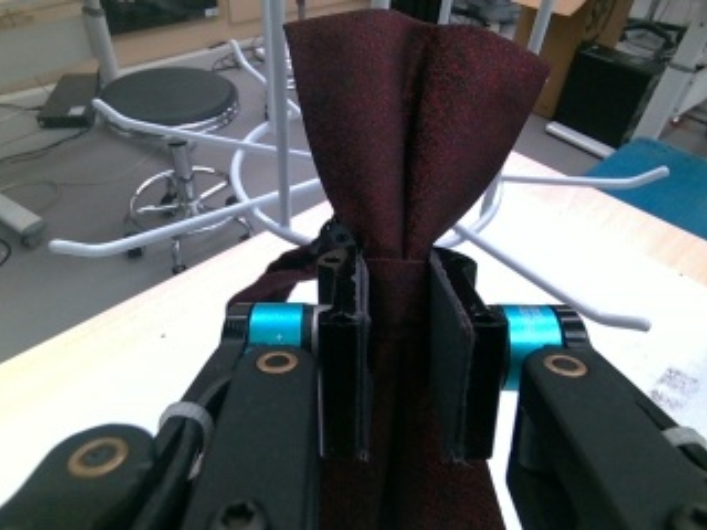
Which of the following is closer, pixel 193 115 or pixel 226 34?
pixel 193 115

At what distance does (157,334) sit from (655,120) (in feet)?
6.73

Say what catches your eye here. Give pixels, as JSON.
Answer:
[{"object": "dark red bow tie", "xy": [416, 133]}]

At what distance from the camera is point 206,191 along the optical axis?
59.65 inches

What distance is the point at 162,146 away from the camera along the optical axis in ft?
6.20

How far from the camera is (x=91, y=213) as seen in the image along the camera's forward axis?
1539mm

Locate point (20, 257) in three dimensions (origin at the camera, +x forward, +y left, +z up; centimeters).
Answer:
(136.4, 96.7, 2.2)

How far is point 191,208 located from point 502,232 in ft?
3.63

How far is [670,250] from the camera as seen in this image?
512 millimetres

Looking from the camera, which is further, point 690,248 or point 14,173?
point 14,173

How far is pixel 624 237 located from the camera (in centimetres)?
52.4

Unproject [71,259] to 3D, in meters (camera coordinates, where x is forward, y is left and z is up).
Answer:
(1.377, 0.823, 0.016)

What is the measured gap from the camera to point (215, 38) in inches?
109.14

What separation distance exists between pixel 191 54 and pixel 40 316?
1982 millimetres

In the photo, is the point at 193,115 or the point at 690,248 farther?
the point at 193,115

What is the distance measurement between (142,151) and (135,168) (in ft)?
0.42

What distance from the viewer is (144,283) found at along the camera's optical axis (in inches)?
52.04

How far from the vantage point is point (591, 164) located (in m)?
2.04
